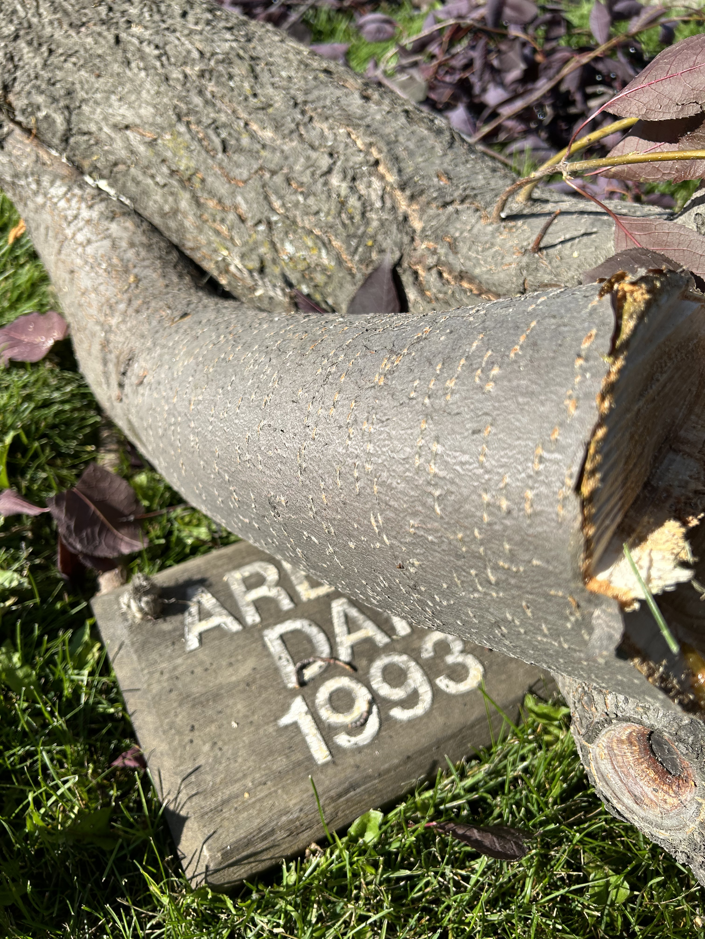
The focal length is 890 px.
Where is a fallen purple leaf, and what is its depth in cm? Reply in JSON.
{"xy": [98, 515], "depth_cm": 54.5}
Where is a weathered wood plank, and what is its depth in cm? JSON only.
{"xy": [281, 726], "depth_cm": 45.6}
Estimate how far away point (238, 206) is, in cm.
49.2
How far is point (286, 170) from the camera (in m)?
0.48
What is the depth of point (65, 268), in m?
0.52
